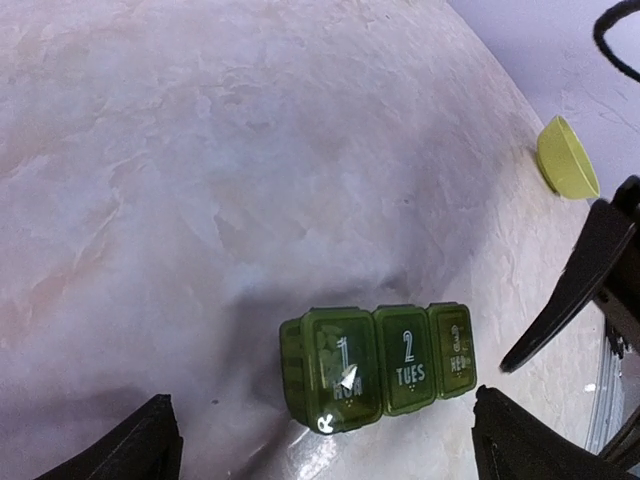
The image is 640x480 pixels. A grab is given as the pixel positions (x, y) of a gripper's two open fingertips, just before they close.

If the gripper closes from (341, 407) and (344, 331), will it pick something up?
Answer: No

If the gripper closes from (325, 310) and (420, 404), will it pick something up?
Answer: No

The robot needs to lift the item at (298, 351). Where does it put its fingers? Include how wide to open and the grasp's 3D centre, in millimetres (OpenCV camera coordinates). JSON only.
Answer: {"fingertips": [[367, 288], [385, 436]], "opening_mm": 64, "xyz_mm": [23, 50, 138]}

